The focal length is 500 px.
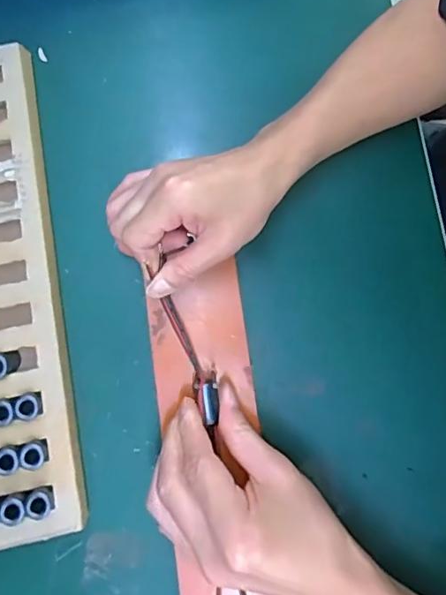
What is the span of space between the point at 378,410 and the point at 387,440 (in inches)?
0.84

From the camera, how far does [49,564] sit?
0.41 metres

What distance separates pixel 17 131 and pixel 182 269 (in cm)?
16.9

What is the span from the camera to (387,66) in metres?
0.34

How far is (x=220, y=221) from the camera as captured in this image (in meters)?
0.33

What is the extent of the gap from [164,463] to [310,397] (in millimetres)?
124

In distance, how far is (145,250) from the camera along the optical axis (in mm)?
343

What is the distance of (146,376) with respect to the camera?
0.41 m

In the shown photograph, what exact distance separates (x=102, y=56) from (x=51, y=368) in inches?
10.00

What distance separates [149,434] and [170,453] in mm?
50

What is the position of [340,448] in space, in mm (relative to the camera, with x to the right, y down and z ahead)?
(88, 105, 416)

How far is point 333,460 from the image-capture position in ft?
1.36

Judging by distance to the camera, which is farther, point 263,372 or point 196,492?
point 263,372

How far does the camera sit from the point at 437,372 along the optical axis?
0.43 m

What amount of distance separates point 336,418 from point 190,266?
6.79 inches

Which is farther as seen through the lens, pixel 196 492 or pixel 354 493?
pixel 354 493

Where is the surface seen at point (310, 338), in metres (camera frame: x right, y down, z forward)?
(0.070, 0.026, 0.427)

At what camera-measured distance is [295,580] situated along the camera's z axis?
13.16 inches

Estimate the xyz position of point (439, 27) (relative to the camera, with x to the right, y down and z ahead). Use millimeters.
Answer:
(158, -198, 332)

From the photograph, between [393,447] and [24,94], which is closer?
[24,94]

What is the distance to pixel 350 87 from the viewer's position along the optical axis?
0.34 metres
